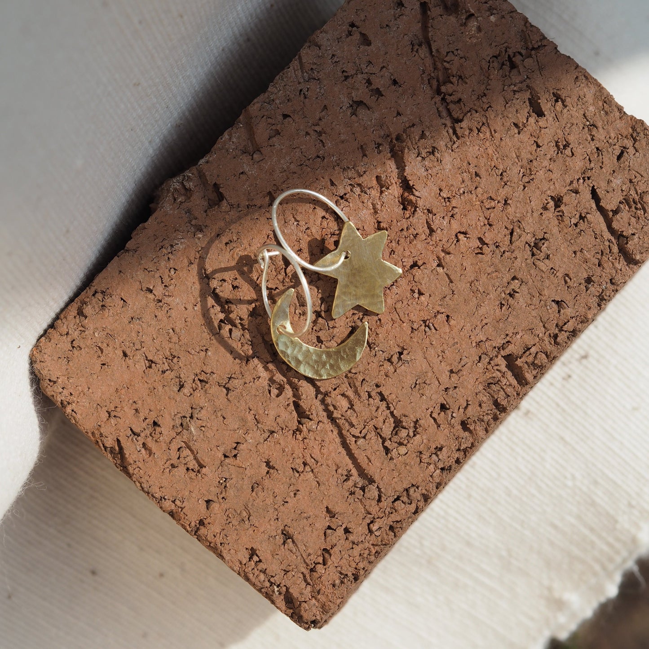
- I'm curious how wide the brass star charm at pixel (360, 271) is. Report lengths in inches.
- 0.9in
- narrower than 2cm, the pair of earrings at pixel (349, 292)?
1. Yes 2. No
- 2
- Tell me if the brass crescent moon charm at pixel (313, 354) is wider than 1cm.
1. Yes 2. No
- 1
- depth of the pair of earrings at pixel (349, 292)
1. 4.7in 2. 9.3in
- 2
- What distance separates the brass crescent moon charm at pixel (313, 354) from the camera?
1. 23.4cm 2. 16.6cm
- 1
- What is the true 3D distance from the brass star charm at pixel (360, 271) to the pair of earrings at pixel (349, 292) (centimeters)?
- 0.6cm
